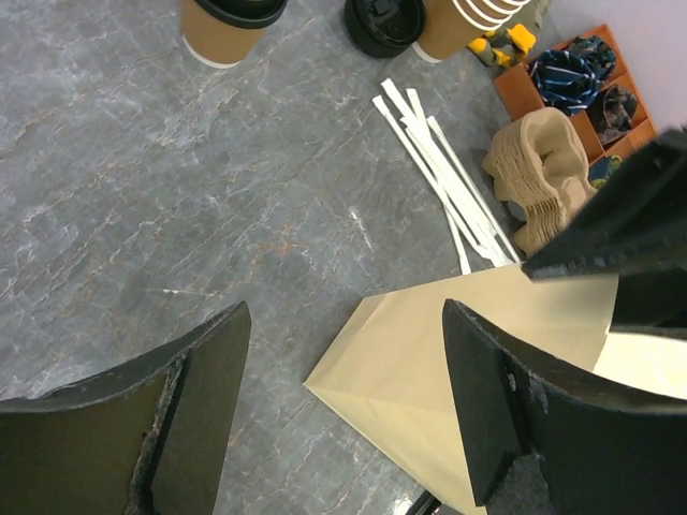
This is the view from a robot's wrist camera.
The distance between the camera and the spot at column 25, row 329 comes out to 0.31 meters.
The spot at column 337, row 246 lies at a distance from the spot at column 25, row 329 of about 0.27 meters.
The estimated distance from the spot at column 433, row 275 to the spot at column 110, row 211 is 0.34 meters.
